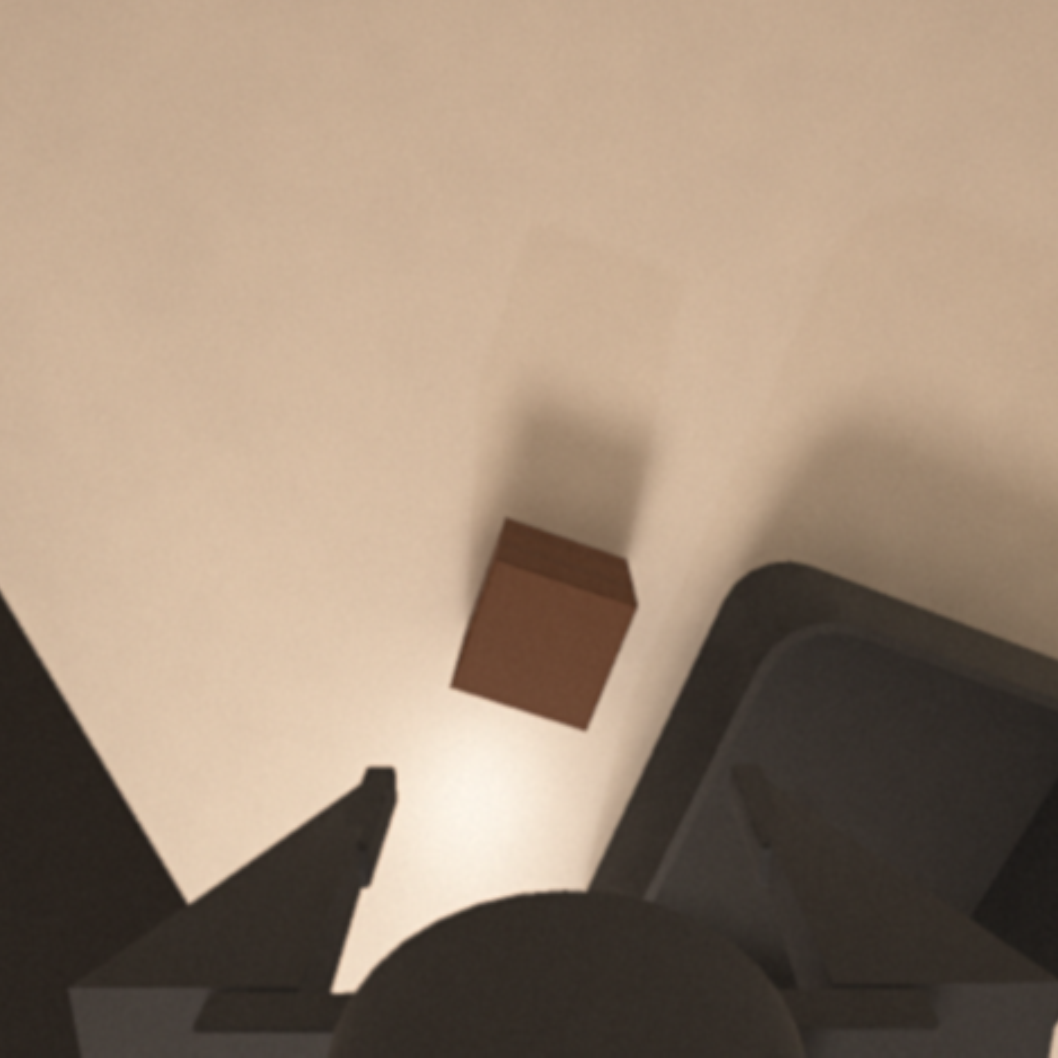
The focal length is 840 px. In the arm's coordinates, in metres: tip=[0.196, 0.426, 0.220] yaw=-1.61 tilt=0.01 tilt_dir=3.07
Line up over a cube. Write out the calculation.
Cube: at (547, 626)
Spot straight below the gripper: (561, 523)
Offset right in the image ≈ -0.005 m
Offset up in the image ≈ -0.022 m
Image right, in the arm's axes = (cos(yaw), sin(yaw)) = (cos(-1.61), sin(-1.61)) = (-0.039, -0.999)
Image up, in the arm's axes = (-sin(yaw), cos(yaw)) = (0.999, -0.039)
Move = offset right × image right + offset up × image up = -0.005 × (-0.039, -0.999) + (-0.022) × (0.999, -0.039) = (-0.022, 0.006) m
New position = tip + move = (0.196, 0.426) + (-0.022, 0.006) = (0.174, 0.432) m
Length of the move = √((-0.022)² + 0.006²) = 0.023 m
Lined up to begin with (within 0.02 m)? 0.023 ≥ 0.02, so no
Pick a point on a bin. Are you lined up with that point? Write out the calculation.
Bin: at (905, 772)
Spot straight below the gripper: (561, 523)
Offset right in the image ≈ 0.146 m
Offset up in the image ≈ -0.111 m
Image right, in the arm's axes = (cos(yaw), sin(yaw)) = (cos(-1.61), sin(-1.61)) = (-0.039, -0.999)
Image up, in the arm's axes = (-sin(yaw), cos(yaw)) = (0.999, -0.039)
Move = offset right × image right + offset up × image up = 0.146 × (-0.039, -0.999) + (-0.111) × (0.999, -0.039) = (-0.117, -0.142) m
New position = tip + move = (0.196, 0.426) + (-0.117, -0.142) = (0.079, 0.284) m
Length of the move = √((-0.117)² + (-0.142)²) = 0.184 m
Lined up (within 0.02 m)? 0.184 ≥ 0.02, so no
